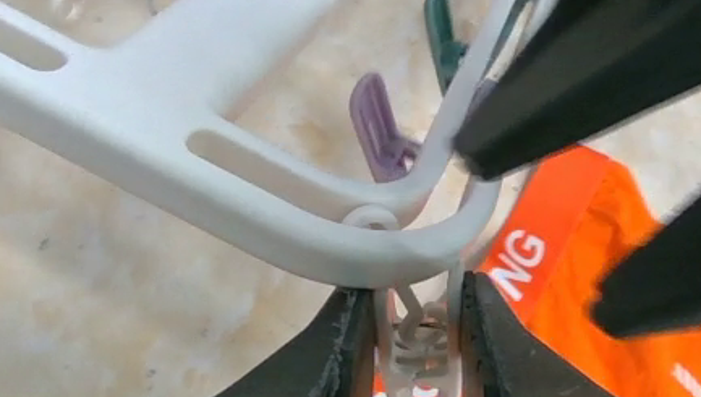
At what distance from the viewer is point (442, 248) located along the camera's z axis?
123 millimetres

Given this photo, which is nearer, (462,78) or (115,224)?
(462,78)

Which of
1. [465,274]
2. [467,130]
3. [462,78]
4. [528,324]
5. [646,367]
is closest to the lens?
[467,130]

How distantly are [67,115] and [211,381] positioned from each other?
0.147 m

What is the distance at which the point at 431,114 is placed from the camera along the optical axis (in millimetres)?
322

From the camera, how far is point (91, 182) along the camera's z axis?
257mm

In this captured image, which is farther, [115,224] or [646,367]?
[646,367]

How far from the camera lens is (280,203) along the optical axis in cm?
12.1

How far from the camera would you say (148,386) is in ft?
0.780

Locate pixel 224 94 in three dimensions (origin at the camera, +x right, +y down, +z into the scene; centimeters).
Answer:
(-2.3, -2.0, 13.5)

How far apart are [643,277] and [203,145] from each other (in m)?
0.083

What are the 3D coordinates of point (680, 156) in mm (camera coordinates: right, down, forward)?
(185, -24, 375)

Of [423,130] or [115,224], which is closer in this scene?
[115,224]

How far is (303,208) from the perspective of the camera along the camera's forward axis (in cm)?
12.6

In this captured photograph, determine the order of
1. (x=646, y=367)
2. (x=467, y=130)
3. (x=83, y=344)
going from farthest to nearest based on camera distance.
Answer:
(x=646, y=367) → (x=83, y=344) → (x=467, y=130)

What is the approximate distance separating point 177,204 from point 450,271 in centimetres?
5.0

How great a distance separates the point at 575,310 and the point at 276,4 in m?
0.205

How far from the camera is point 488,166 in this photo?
0.355 feet

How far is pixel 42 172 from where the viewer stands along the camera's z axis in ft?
0.827

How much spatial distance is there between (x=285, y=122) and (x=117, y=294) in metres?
0.095

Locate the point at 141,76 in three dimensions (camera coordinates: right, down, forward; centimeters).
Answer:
(-3.7, -2.2, 13.1)

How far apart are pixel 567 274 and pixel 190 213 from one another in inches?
8.88

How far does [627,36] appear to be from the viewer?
91 mm
